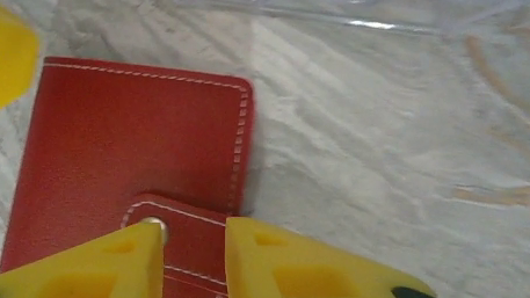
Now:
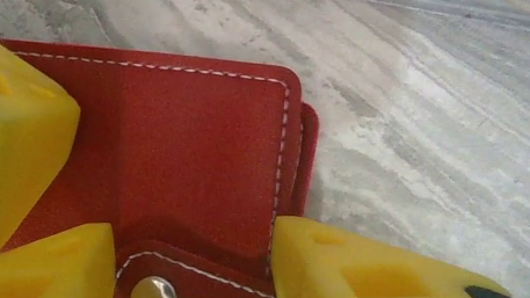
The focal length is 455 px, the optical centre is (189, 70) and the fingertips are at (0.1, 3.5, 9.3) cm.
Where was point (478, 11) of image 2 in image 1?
[354, 20]
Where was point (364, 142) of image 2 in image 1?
[282, 113]
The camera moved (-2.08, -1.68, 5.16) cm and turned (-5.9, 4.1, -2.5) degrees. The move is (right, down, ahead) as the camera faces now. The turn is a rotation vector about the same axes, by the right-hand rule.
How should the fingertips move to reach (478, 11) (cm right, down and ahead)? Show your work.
In image 1: (354, 20)
Lens distortion: small
With the camera's turn undone = (354, 20) rotated by (5.9, -4.1, 2.5) degrees = (323, -20)
Parallax in x = 323 - 478 = -155 px
Pixels from centre = 323 - 189 = 134 px
Depth = (focal length × move right - pixels from centre × move ahead) / parallax = (455 × (-2.08) - 134 × 5.16) / (-155) = (-946.4 - 691.44) / (-155) = -1637.84 / (-155) = 10.6 cm
Right of the camera = (x - centre x) × depth / focal length = (478 - 189) × 10.6 / 455 = 6.7 cm
Down from the camera = (y - centre y) × depth / focal length = (11 - 70) × 10.6 / 455 = -1.4 cm
Offset = (right, down, depth) - fingertips = (6.7, -1.4, 10.6) - (0.1, 3.5, 9.3) = (6.6, -4.9, 1.3) cm
Between the fingers? no
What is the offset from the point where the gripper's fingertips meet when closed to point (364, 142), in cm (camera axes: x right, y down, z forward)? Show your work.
In image 1: (282, 113)
Lens distortion: small
With the camera's turn undone = (282, 113) rotated by (5.9, -4.1, 2.5) degrees = (247, 69)
Parallax in x = 247 - 364 = -117 px
Pixels from centre = 247 - 189 = 58 px
Depth = (focal length × move right - pixels from centre × move ahead) / parallax = (455 × (-2.08) - 58 × 5.16) / (-117) = (-946.4 - 299.28) / (-117) = -1245.68 / (-117) = 10.6 cm
Right of the camera = (x - centre x) × depth / focal length = (364 - 189) × 10.6 / 455 = 4.1 cm
Down from the camera = (y - centre y) × depth / focal length = (142 - 70) × 10.6 / 455 = 1.7 cm
Offset = (right, down, depth) - fingertips = (4.1, 1.7, 10.6) - (0.1, 3.5, 9.3) = (4.0, -1.8, 1.3) cm
Between the fingers? no
